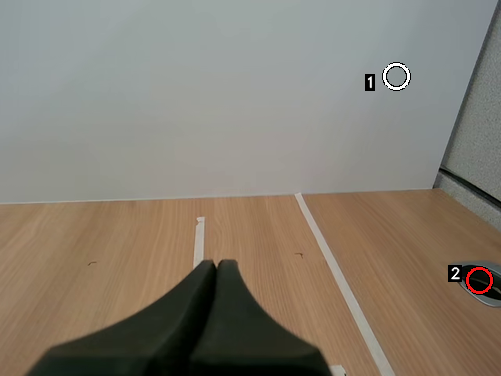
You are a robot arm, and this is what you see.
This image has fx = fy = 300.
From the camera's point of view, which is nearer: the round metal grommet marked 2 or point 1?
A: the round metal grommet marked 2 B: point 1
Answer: A
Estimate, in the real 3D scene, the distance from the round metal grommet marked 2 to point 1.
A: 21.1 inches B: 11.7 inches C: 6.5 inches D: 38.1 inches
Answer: B
